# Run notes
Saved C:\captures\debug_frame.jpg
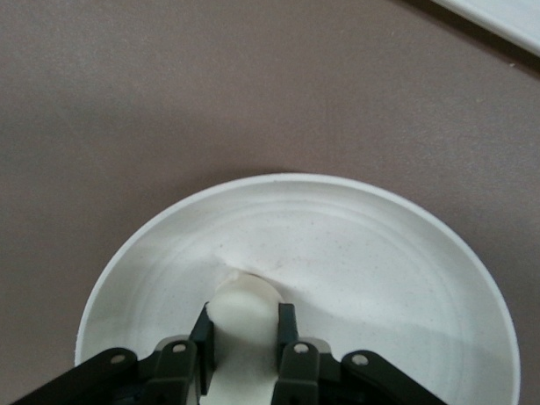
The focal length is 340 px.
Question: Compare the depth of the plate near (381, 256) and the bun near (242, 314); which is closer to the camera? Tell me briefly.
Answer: Pretty sure it's the bun.

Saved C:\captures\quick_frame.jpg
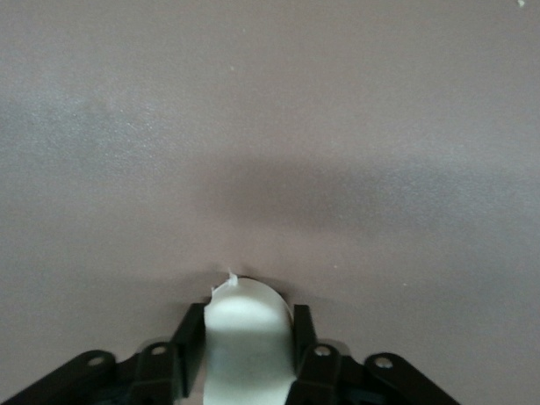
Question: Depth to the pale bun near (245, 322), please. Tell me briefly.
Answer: Maybe 0.140 m.

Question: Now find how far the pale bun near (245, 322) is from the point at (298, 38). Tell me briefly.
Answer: I'd say 0.126 m.

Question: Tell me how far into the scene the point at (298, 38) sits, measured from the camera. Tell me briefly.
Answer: Depth: 0.153 m.

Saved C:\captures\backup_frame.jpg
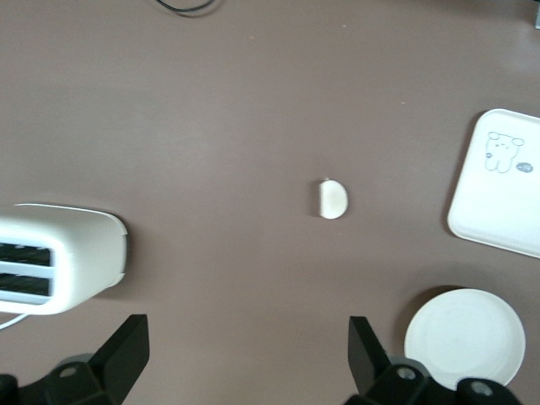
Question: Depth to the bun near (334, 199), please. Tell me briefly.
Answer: Somewhere near 0.560 m.

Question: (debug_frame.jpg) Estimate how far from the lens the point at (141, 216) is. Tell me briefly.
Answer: It's about 0.168 m away.

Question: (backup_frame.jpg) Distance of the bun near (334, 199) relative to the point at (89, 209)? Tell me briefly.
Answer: Around 0.434 m.

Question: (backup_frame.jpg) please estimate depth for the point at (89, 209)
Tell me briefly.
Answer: Its depth is about 0.607 m.

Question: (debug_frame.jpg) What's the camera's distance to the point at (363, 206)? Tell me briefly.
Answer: Estimated at 0.148 m.

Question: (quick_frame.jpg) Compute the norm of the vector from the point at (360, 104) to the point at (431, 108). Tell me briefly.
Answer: Around 0.034 m.

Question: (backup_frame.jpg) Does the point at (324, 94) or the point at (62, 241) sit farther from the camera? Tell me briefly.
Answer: It's the point at (324, 94).

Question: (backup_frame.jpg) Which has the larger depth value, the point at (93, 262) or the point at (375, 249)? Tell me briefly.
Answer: It would be the point at (375, 249).

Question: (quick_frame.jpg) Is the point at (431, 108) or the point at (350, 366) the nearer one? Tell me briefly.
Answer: The point at (350, 366) is closer.

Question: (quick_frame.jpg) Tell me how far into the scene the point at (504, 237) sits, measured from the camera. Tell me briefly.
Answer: 0.169 m.

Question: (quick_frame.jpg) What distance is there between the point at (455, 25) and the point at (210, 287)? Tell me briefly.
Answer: 0.167 m

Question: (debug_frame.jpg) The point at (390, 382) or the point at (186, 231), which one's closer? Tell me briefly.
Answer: Going with the point at (390, 382).

